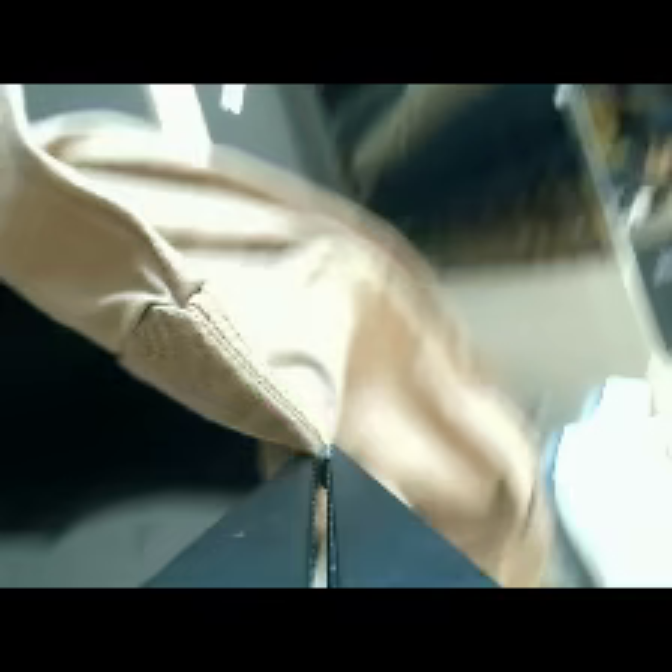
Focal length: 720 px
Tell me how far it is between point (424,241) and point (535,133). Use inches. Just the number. 13.8
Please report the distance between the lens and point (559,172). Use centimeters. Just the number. 106.5
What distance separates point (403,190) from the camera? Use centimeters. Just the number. 129.7
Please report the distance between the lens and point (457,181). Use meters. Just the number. 1.186
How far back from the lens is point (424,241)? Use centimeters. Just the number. 134.5
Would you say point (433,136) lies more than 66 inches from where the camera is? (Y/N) N.
